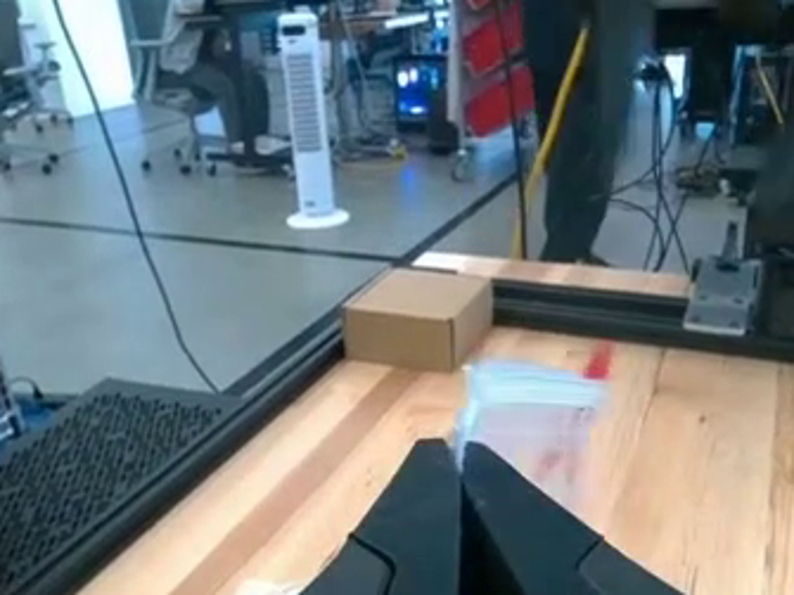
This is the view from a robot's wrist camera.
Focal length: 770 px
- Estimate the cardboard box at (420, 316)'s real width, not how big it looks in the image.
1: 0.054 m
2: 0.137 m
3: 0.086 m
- 2
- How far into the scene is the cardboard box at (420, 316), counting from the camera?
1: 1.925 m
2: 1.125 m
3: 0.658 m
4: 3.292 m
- 3
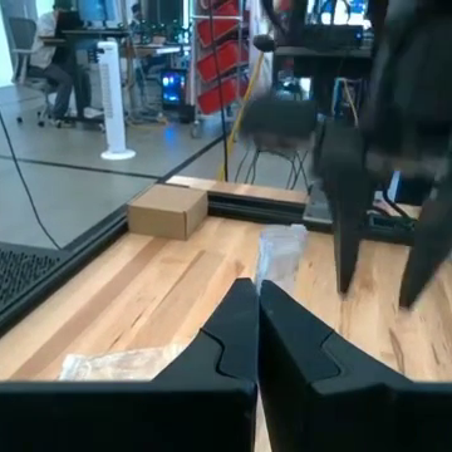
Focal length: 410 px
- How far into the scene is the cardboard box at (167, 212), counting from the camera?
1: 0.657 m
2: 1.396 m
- 1
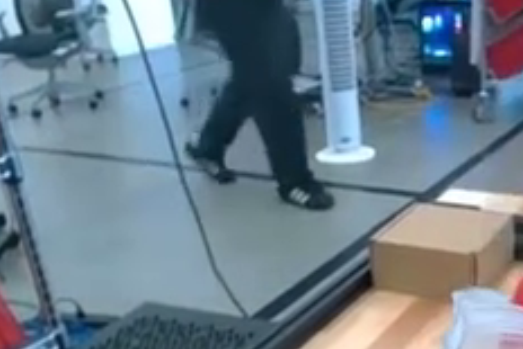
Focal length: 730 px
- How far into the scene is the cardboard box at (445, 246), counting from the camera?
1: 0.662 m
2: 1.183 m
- 1
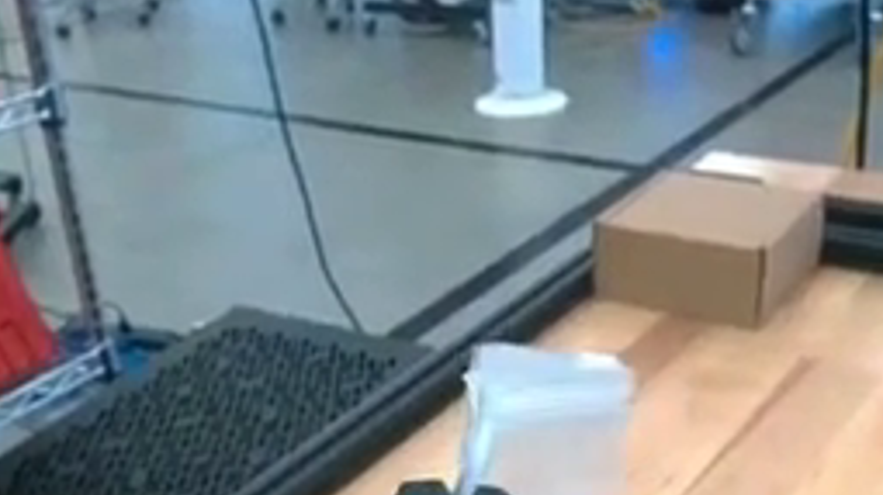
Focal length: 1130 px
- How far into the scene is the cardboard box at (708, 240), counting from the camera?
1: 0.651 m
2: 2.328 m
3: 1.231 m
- 1
